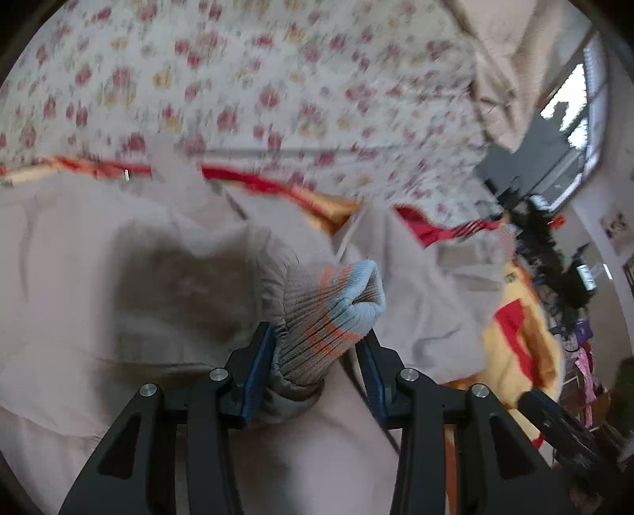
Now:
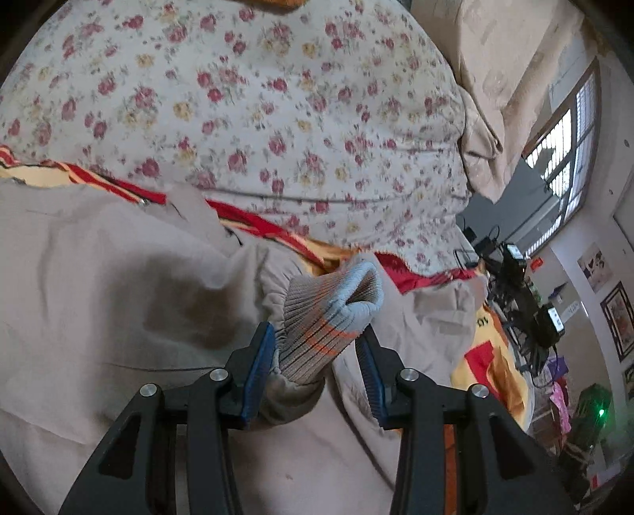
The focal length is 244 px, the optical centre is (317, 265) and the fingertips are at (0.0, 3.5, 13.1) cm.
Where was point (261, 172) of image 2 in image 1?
[254, 128]
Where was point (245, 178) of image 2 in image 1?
[237, 135]
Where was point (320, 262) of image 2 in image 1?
[330, 217]
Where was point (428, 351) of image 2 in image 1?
[455, 310]
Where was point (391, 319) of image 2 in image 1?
[412, 275]
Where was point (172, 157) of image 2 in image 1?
[156, 127]
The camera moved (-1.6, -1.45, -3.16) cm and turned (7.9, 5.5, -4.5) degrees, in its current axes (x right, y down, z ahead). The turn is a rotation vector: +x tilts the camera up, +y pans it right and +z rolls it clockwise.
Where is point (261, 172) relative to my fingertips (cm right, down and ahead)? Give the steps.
In image 1: (254, 128)
Lens distortion: too large to triangulate
Depth by eye ~ 30.7 cm
Right of the camera ~ -7.5 cm
Down from the camera ~ -12.5 cm
From the fingertips = (right, down, depth) - fingertips = (-7.5, -12.5, 30.7) - (0.0, 3.5, 13.1) = (-7.5, -16.0, 17.6) cm
Would the fingertips close on that exact spot? no
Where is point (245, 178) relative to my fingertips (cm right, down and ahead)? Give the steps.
In image 1: (237, 135)
Lens distortion: too large to triangulate
Depth by eye ~ 29.8 cm
Right of the camera ~ -9.5 cm
Down from the camera ~ -11.5 cm
From the fingertips = (right, down, depth) - fingertips = (-9.5, -11.5, 29.8) - (0.0, 3.5, 13.1) = (-9.5, -15.0, 16.7) cm
Would the fingertips close on that exact spot? no
